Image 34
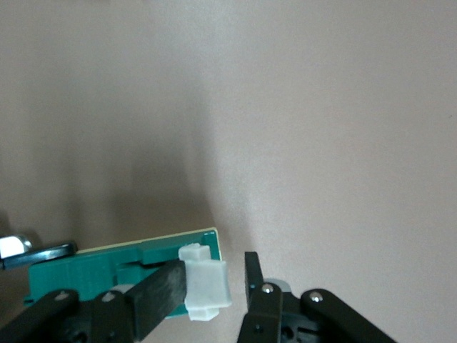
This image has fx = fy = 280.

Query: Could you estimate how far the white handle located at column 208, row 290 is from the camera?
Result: 5.7 inches, roughly.
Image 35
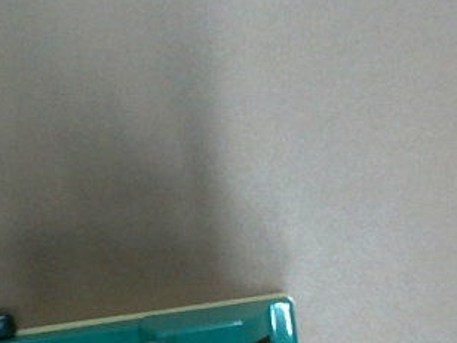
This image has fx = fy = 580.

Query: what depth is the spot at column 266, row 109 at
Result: It's about 8.8 inches away.
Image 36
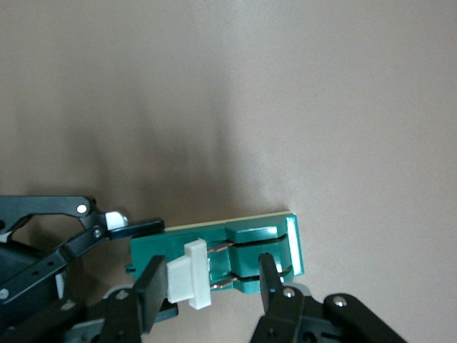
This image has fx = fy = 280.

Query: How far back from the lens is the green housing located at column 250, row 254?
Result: 6.8 inches or so.
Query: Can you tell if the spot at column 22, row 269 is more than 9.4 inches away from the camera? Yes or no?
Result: No.
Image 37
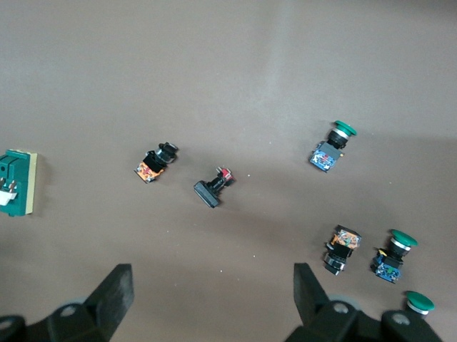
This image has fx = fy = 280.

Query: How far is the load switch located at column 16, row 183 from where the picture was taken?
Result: Depth: 19.7 inches.
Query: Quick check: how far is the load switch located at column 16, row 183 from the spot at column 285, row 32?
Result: That's roughly 21.3 inches.
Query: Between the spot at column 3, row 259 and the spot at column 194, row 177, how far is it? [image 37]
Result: approx 17.5 inches
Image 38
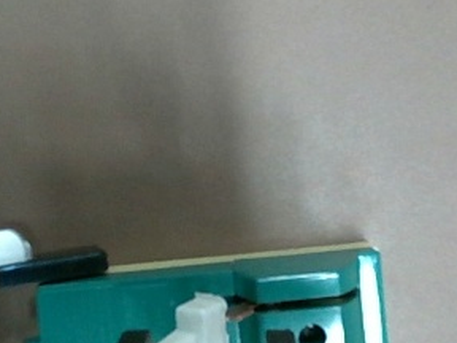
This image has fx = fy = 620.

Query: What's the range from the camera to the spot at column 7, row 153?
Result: It's about 9.2 inches away.
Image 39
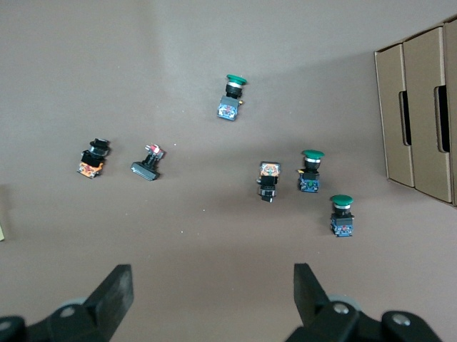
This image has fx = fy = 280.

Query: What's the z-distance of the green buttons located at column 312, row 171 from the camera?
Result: Close to 20.5 inches.
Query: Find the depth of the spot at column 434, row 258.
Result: The camera is 22.5 inches from the spot at column 434, row 258.
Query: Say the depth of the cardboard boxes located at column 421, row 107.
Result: 15.8 inches, roughly.
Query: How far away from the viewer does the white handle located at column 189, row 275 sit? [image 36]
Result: About 6.3 inches from the camera.
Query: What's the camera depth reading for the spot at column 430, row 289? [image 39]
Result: 23.0 inches.
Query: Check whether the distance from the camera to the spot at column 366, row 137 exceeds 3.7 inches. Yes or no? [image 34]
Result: Yes.
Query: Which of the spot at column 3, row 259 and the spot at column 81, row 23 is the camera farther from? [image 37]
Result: The spot at column 3, row 259 is more distant.
